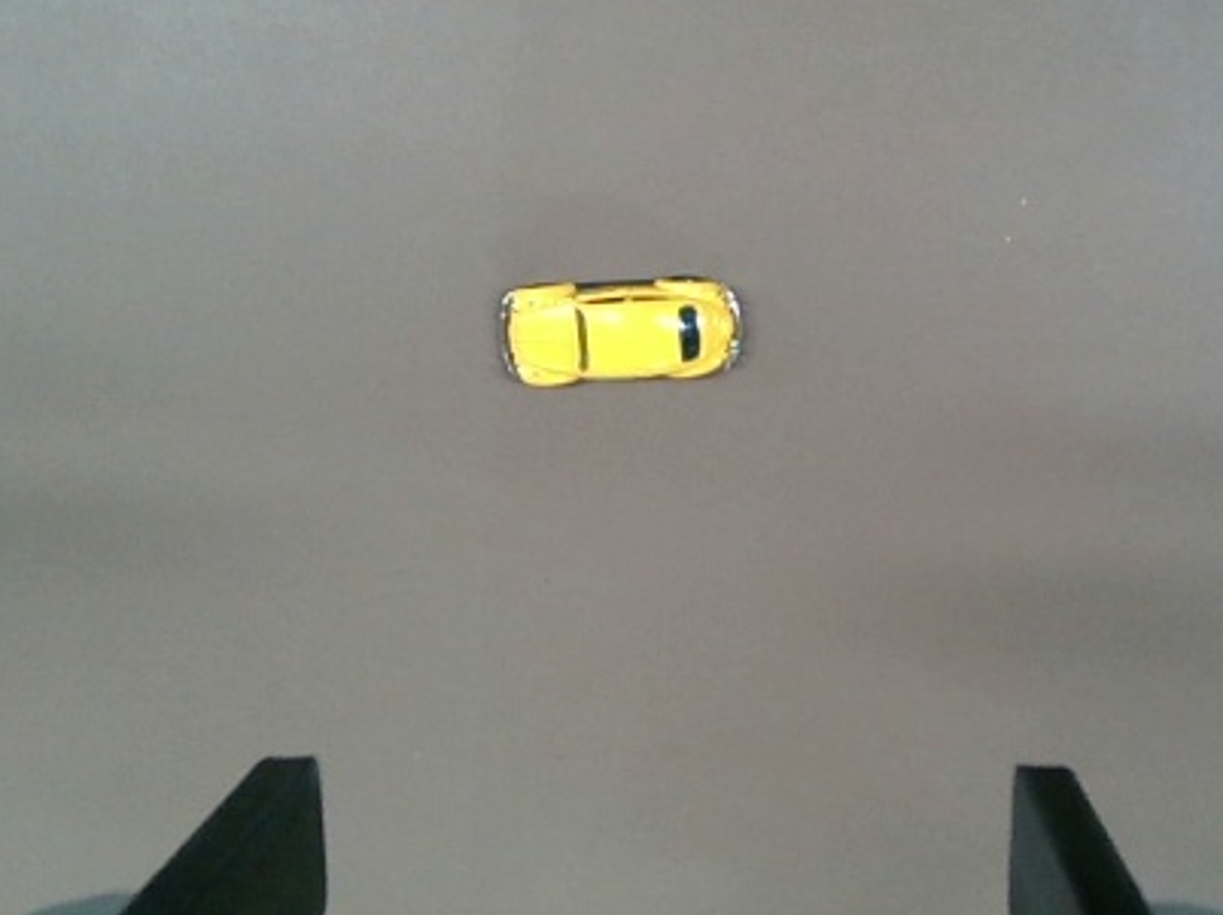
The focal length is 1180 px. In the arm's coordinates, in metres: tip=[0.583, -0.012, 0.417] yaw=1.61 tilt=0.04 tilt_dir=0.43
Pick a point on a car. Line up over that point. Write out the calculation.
Car: pixel (625, 332)
Going straight down, the gripper lands at: (711, 363)
Error right in the image ≈ -0.038 m
Error up in the image ≈ 0.017 m
Image right, in the arm's axes = (cos(yaw), sin(yaw)) = (cos(1.61), sin(1.61)) = (-0.039, 0.999)
Image up, in the arm's axes = (-sin(yaw), cos(yaw)) = (-0.999, -0.039)
Move = error right × image right + error up × image up = -0.038 × (-0.039, 0.999) + 0.017 × (-0.999, -0.039) = (-0.016, -0.039) m
Goal = tip + move = (0.583, -0.012) + (-0.016, -0.039) = (0.567, -0.051) m
Distance to move = √((-0.016)² + (-0.039)²) = 0.042 m
Lined up before the move (within 0.02 m)? 0.042 ≥ 0.02, so no
